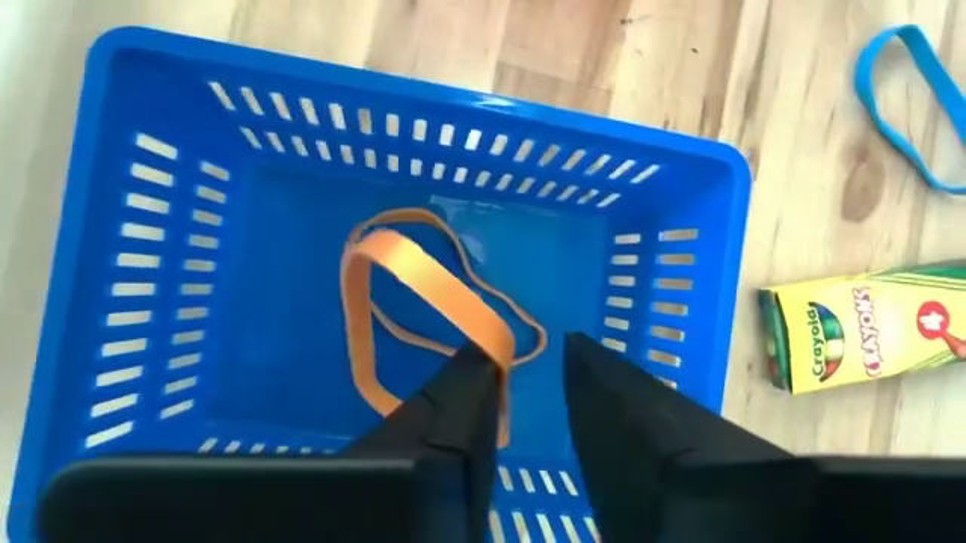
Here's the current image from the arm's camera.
Query: Is the gripper's aim off the blue basket at pixel column 183, row 198 by no more than 0.039 metres?
a. No
b. Yes
Result: a
Query: Would lining up on the Crayola crayon box at pixel column 868, row 323 mean heading right?
a. Yes
b. No
Result: a
Query: How far forward until the jaws are level with the blue basket at pixel column 183, row 198?
a. 0.033 metres
b. 0.069 metres
c. 0.048 metres
Result: a
Query: Along the approach direction, how far is the Crayola crayon box at pixel column 868, row 323 past the fingertips?
a. 0.109 metres
b. 0.065 metres
c. 0.182 metres
Result: b
